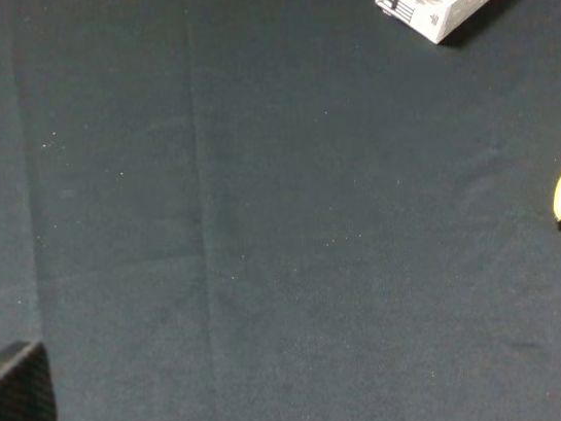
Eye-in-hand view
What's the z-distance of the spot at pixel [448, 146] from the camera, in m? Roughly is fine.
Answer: about 0.44 m
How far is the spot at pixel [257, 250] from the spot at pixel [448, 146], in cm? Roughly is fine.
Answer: about 15 cm
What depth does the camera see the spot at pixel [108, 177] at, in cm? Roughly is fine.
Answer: about 42 cm
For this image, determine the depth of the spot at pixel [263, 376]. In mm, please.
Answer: about 354 mm
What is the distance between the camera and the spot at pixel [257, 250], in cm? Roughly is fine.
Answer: about 39 cm
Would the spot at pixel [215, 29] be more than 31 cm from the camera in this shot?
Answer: yes
